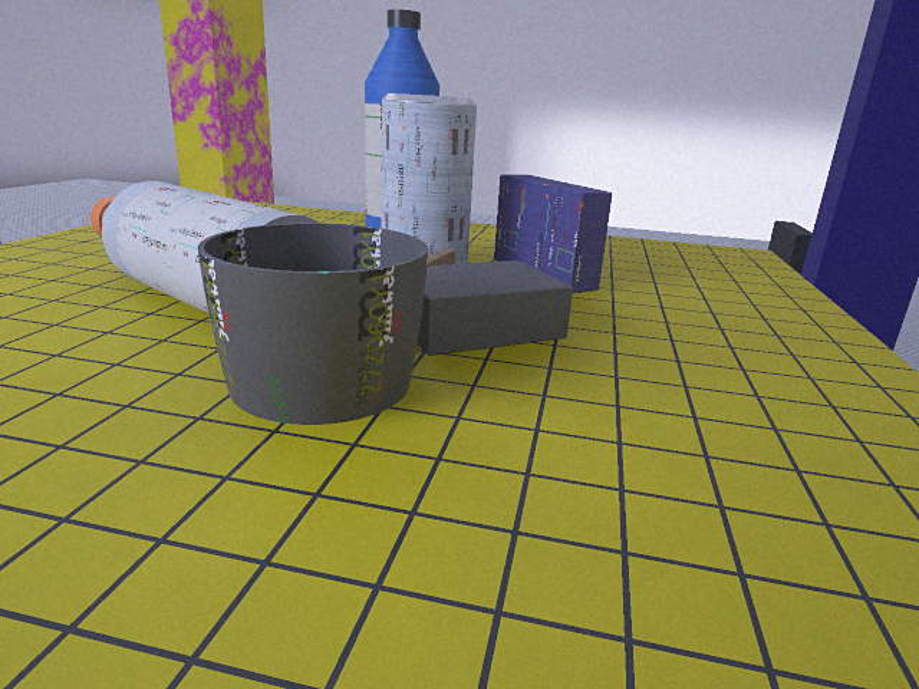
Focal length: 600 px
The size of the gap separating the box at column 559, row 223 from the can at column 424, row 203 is 3cm.
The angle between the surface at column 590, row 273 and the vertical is 0°.
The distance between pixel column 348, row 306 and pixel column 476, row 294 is 10cm.
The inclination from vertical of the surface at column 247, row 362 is 7°.
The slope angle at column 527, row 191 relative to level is 90°.
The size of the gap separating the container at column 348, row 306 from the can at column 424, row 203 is 14cm.
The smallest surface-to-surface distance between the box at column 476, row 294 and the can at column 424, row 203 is 7cm.
